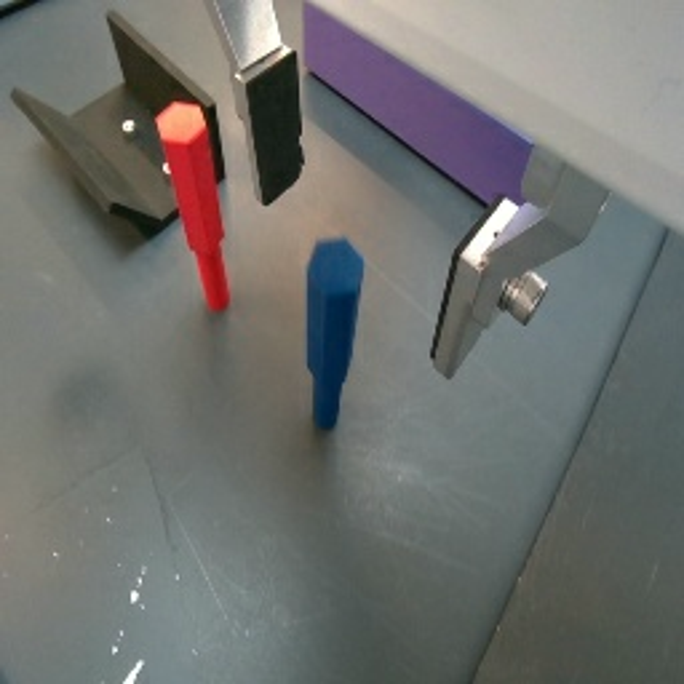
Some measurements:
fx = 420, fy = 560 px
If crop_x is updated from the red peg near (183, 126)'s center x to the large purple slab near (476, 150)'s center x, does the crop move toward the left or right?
Right
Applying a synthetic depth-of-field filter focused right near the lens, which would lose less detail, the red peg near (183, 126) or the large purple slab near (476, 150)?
The red peg
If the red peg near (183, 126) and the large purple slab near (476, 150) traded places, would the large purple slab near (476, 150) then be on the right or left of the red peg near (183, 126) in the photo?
Left
